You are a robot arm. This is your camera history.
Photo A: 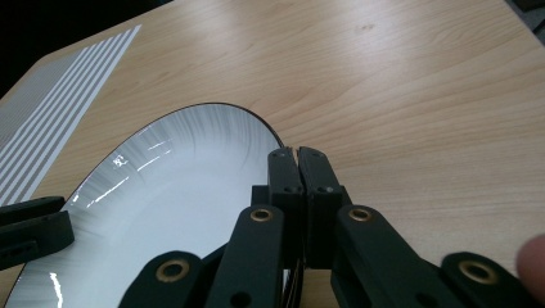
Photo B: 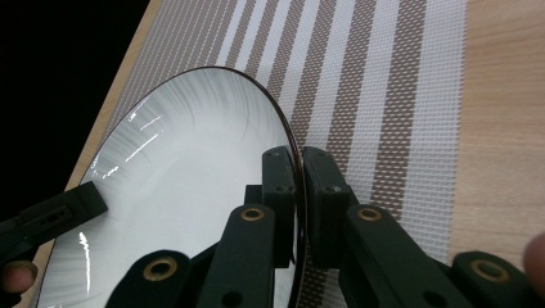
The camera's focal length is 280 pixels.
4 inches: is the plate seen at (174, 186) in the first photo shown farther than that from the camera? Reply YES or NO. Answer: YES.
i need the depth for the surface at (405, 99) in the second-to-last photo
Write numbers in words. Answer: Eight inches.
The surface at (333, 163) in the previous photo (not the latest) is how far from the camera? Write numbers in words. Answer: Seven inches.
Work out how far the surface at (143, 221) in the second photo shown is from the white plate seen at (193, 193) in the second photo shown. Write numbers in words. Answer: Two inches.
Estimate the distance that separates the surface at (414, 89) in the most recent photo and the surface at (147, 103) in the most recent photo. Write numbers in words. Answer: Six inches.
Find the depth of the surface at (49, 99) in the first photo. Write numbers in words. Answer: Eighteen inches.
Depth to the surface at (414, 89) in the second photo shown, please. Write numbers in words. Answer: Four inches.
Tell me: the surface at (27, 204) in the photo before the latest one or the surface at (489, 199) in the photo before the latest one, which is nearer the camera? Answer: The surface at (489, 199) in the photo before the latest one.
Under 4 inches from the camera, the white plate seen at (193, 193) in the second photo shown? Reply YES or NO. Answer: NO.
